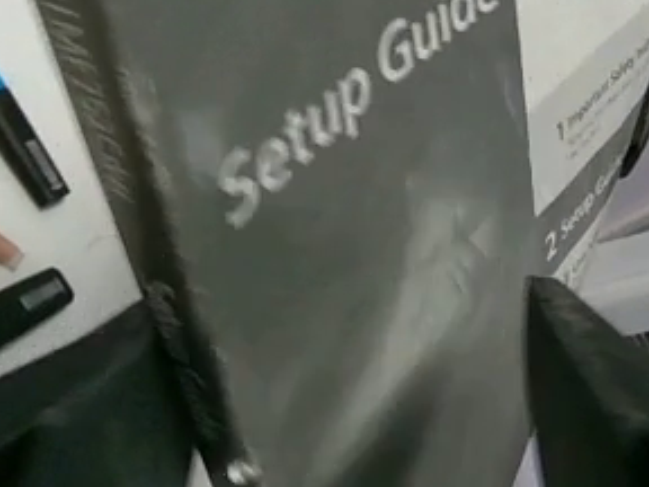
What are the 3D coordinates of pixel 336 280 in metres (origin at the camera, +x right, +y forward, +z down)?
(0.002, 0.129, 0.005)

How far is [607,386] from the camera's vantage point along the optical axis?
0.09 m

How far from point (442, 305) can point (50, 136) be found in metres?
0.47

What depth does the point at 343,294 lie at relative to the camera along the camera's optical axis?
0.430 ft

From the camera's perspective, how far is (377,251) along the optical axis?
5.34 inches

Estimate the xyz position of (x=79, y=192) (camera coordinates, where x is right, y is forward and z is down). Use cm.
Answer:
(-15.4, 57.3, -3.3)

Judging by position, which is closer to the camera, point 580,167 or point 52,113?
point 580,167

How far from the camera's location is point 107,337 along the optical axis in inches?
4.44

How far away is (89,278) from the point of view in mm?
546

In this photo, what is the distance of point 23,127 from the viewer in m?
0.54

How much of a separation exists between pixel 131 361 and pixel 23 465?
2.8 cm

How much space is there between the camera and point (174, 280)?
0.10 meters

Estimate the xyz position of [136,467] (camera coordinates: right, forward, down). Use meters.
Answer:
(-0.023, 0.112, 0.027)

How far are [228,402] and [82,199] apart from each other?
0.48 meters

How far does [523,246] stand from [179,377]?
8.9 centimetres

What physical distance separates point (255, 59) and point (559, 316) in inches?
2.09

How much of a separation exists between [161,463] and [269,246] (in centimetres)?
3.4

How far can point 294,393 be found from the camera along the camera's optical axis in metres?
0.13

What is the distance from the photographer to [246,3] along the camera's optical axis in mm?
96
